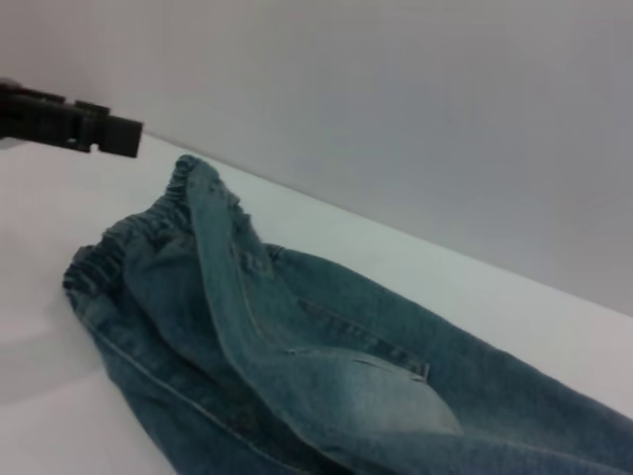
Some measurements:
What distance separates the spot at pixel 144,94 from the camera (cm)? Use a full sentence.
Looking through the camera, the spot at pixel 144,94 is about 67.7 cm away.
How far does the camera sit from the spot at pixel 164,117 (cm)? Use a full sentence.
The spot at pixel 164,117 sits 67.3 cm from the camera.
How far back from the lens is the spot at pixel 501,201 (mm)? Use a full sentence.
The distance between the lens and the spot at pixel 501,201 is 426 mm.
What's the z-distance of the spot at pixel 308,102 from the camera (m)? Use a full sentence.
The z-distance from the camera to the spot at pixel 308,102 is 0.513 m.
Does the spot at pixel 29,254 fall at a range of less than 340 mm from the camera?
Nope
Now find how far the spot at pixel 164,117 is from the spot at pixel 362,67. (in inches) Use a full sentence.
The actual distance between the spot at pixel 362,67 and the spot at pixel 164,117 is close to 11.8 in.
